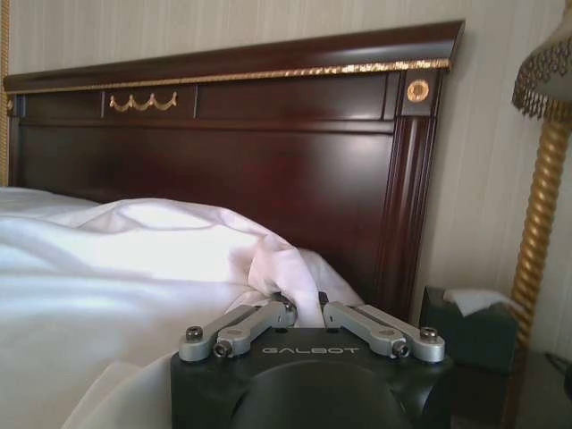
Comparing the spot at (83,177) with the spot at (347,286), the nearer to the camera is the spot at (347,286).
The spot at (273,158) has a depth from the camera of 95.3 cm.
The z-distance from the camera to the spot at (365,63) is 77.9 cm.
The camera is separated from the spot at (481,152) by 75.0 cm.
